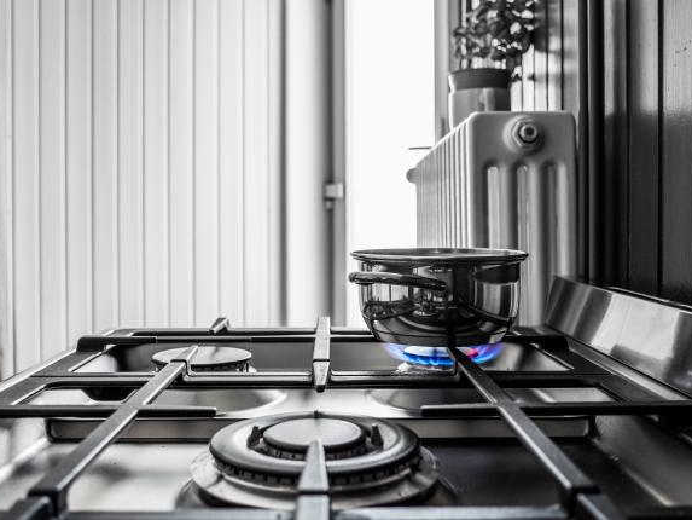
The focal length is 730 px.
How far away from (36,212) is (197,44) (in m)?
0.78

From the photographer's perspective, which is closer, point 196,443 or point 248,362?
point 196,443

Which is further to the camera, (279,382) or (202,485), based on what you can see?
(279,382)

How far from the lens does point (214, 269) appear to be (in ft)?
8.45

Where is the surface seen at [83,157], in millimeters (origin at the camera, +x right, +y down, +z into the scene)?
(-877, -342, 2499)

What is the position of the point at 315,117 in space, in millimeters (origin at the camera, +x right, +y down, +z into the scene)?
(-107, -505, 2617)

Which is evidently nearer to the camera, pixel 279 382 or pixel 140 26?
pixel 279 382

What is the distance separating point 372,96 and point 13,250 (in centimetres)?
130

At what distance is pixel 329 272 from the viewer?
2662mm

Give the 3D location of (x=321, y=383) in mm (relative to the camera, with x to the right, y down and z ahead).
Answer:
(-18, 93, 554)

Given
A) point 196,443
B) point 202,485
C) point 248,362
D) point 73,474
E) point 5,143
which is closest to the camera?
point 73,474

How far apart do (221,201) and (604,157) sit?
1764 mm

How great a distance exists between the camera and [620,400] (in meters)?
0.53

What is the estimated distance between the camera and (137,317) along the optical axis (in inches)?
101

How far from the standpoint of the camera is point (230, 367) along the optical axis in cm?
74

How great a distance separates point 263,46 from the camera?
101 inches

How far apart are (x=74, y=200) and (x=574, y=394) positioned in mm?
2207

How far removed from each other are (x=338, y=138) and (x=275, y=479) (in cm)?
226

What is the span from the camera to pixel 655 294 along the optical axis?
32.5 inches

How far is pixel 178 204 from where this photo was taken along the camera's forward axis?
8.36ft

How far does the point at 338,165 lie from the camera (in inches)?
102

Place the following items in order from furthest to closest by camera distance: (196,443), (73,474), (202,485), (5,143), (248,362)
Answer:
(5,143)
(248,362)
(196,443)
(202,485)
(73,474)

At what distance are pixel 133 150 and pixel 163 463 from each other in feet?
7.10
